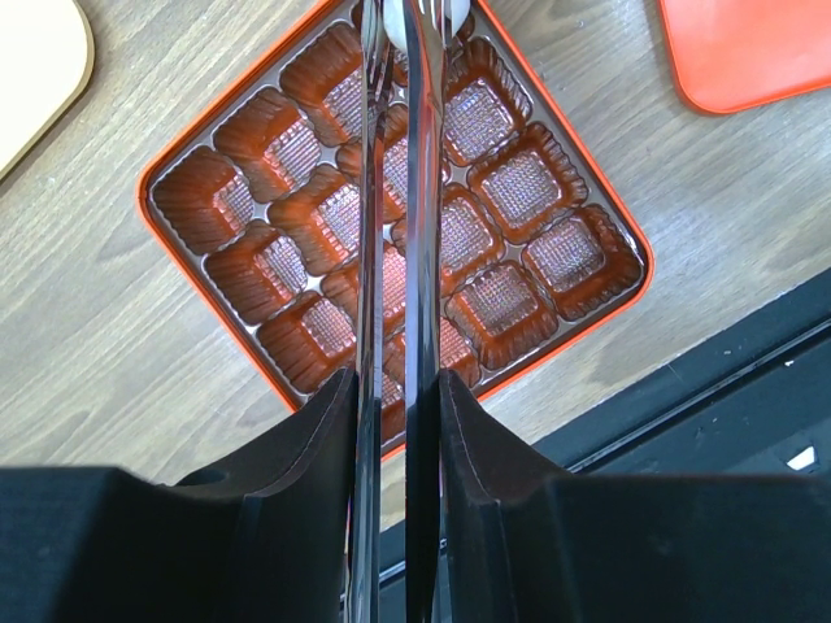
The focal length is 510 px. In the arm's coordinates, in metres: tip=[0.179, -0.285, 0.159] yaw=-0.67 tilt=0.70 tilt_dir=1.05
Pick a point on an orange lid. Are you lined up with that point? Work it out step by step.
Orange lid: pixel (743, 55)
Going straight down, the gripper lands at: (438, 308)
Error right in the picture: about 0.147 m
Error up in the picture: about 0.125 m
Picture right, in the arm's axes = (cos(yaw), sin(yaw)) = (cos(-0.67), sin(-0.67)) = (0.784, -0.621)
Picture up, in the arm's axes = (-sin(yaw), cos(yaw)) = (0.621, 0.784)
Move = error right * picture right + error up * picture up = 0.147 * (0.784, -0.621) + 0.125 * (0.621, 0.784) = (0.193, 0.007) m
Target = tip + move = (0.179, -0.285) + (0.193, 0.007) = (0.372, -0.278) m
Distance to move = sqrt(0.193^2 + 0.007^2) = 0.193 m
Lined up (within 0.02 m)? 0.193 >= 0.02, so no
